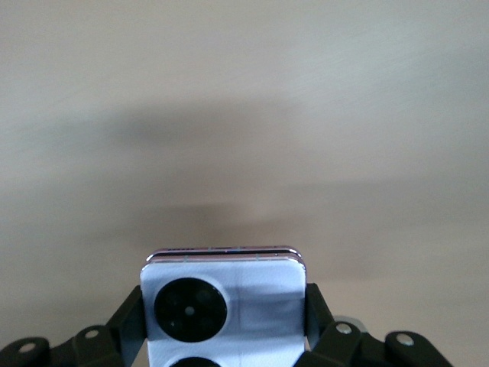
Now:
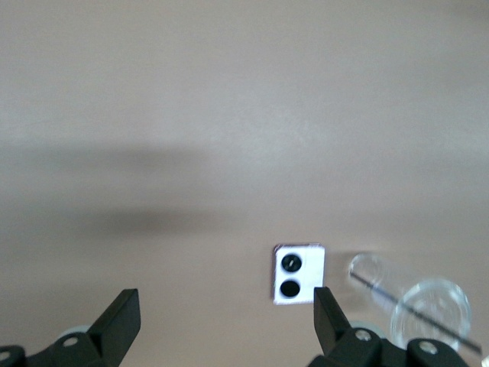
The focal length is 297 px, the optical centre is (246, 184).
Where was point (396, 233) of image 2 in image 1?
out of view
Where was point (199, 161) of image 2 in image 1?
[391, 99]
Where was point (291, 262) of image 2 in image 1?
out of view
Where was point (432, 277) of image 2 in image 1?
out of view
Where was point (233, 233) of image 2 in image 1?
[454, 220]
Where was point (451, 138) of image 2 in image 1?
out of view
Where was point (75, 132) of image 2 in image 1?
[168, 84]
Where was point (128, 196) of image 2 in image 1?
[271, 182]
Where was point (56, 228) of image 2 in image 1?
[167, 245]
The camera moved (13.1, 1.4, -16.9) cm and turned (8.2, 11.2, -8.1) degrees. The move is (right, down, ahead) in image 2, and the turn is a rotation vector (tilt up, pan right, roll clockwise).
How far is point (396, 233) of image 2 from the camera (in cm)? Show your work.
Same point in image 1: out of view, so can't triangulate
Depth ≈ 46.2 cm
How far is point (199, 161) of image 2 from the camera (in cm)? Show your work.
Same point in image 1: (391, 99)
Lens distortion: small
Corrected for the turn = (391, 99) rotated by (-8.2, -11.2, 8.1) degrees = (329, 163)
Parallax in x = 329 - 199 = 130 px
Pixels from centre = 329 - 246 = 83 px
Depth = (focal length × move right - pixels from centre × move ahead) / parallax = (297 × 13.1 - 83 × (-16.9)) / 130 = (3890.7 - (-1402.7)) / 130 = 5293.4 / 130 = 40.7 cm
